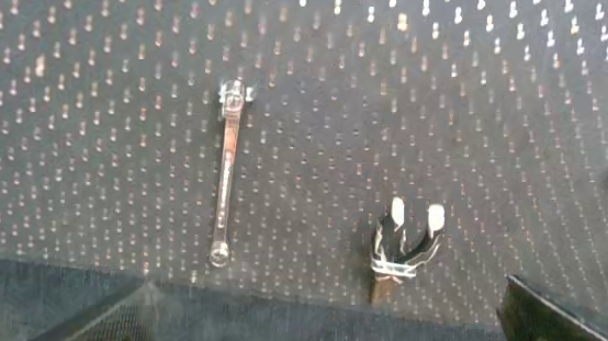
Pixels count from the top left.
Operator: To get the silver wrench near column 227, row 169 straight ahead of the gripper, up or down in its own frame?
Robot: Down.
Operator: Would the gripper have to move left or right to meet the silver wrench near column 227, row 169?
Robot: Left.
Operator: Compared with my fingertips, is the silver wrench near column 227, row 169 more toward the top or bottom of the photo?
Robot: Top.
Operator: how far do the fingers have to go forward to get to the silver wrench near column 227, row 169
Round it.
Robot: 8 in.
